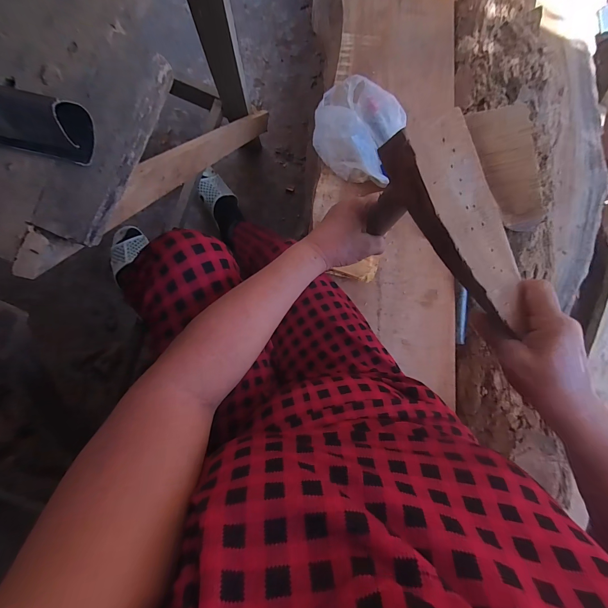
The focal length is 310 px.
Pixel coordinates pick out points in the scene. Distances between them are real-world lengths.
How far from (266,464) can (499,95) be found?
2.735ft

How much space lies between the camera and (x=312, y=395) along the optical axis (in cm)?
32.6

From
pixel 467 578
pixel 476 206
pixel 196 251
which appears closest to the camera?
pixel 467 578

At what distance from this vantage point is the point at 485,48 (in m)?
0.714

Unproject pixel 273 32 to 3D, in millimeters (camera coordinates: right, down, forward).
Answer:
(-94, -835, 952)

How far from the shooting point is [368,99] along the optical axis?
1.856 ft

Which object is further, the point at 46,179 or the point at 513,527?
the point at 46,179

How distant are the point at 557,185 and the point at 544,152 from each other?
0.337 feet

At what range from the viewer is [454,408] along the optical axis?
0.518m

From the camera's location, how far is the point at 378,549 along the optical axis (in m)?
0.146

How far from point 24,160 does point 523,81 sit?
89.2cm

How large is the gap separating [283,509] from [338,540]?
0.098 feet

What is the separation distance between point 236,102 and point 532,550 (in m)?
0.821

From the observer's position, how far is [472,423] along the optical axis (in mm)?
515

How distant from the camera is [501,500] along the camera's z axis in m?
0.191

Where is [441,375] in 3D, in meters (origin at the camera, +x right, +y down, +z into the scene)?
(0.236, 0.123, 0.532)

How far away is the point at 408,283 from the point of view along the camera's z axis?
1.850 ft

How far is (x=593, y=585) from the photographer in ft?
0.504

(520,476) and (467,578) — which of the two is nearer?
(467,578)

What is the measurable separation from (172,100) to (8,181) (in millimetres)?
811

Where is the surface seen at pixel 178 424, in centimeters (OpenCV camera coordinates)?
(-8.8, 8.4, 21.7)

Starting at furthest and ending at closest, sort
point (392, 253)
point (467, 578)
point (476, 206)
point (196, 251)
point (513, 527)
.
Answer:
point (392, 253)
point (196, 251)
point (476, 206)
point (513, 527)
point (467, 578)

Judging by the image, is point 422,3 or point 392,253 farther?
point 422,3
